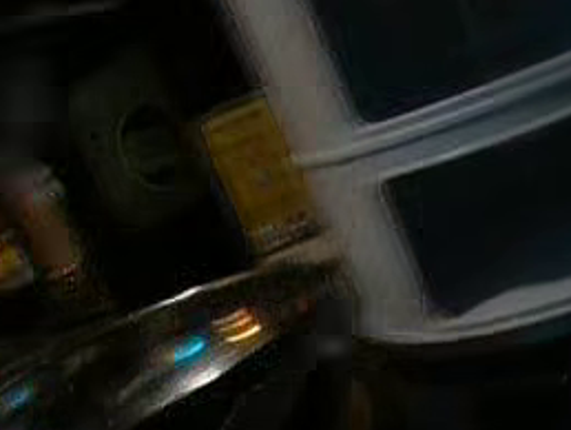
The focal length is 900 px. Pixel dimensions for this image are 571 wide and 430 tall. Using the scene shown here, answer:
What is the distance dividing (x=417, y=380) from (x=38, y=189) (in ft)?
1.150

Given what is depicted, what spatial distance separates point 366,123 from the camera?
40.7 cm

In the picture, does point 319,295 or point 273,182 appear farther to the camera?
point 273,182

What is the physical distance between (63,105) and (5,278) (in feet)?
1.251

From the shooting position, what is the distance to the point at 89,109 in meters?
0.670

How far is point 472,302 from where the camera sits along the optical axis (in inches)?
16.83

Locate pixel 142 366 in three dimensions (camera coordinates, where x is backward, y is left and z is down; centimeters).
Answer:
(-40.9, 6.2, 6.7)

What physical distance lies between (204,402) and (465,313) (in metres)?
0.179

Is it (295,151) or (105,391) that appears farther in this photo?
(295,151)

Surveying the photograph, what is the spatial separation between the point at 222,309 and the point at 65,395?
7.6cm

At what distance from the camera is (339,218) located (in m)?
0.451

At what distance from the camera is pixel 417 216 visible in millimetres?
417

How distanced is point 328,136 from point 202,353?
11.6 centimetres

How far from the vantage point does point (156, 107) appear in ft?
2.294

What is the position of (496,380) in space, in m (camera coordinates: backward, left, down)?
(-0.379, -0.092, 0.071)

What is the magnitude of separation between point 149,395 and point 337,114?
14.9 centimetres

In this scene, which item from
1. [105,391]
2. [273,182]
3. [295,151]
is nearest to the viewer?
[105,391]

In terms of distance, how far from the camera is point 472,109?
375 millimetres

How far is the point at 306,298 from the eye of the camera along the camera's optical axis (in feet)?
1.105

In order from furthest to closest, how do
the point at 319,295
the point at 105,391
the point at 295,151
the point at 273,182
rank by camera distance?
the point at 273,182 > the point at 295,151 > the point at 105,391 > the point at 319,295

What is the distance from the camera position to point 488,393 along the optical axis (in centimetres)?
36.9

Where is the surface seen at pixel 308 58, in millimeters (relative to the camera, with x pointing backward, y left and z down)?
(-411, -11, -71)
